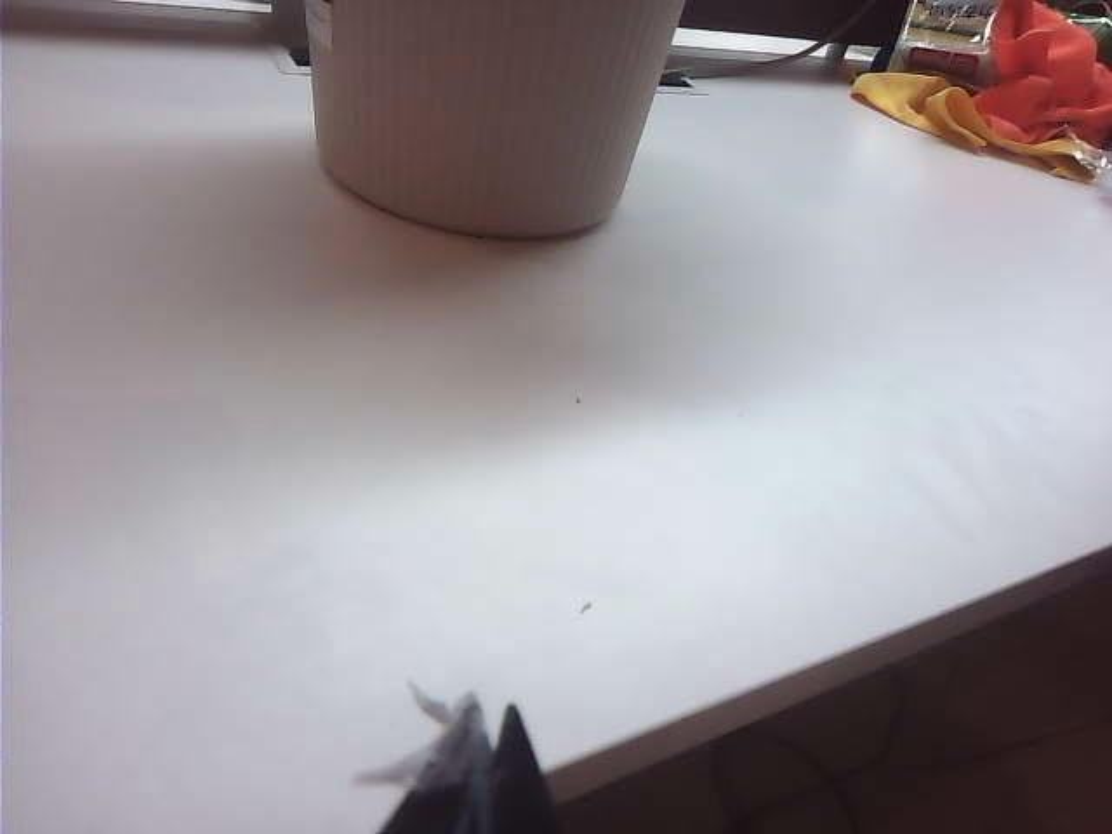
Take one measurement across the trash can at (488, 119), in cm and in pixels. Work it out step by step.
Physical size ≈ 18.5 cm
Opposite edges: (315, 119), (645, 119)
Apparent size = 645 - 315 = 330 px
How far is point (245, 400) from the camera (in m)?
0.300
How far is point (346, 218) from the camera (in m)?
0.426
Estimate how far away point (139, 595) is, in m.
0.228
